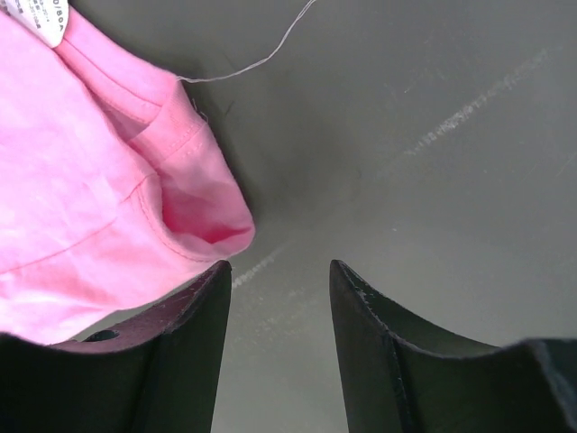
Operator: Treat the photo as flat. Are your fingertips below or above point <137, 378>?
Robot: above
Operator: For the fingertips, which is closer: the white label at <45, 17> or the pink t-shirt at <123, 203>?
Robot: the pink t-shirt
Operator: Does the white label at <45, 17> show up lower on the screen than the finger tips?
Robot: no
